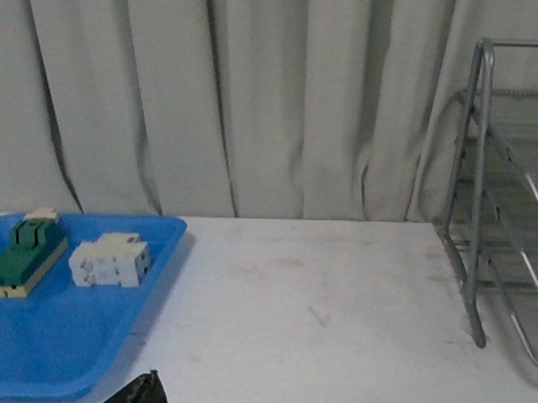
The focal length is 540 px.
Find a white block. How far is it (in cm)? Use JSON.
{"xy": [109, 261], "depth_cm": 59.1}
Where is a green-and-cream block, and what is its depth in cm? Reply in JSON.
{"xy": [24, 254], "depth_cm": 60.4}
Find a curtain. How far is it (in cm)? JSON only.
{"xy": [232, 70], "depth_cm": 63.0}
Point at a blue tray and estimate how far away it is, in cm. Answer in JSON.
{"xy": [15, 325], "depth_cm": 54.1}
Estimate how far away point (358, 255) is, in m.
0.679
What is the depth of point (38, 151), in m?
0.700
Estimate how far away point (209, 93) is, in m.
0.652
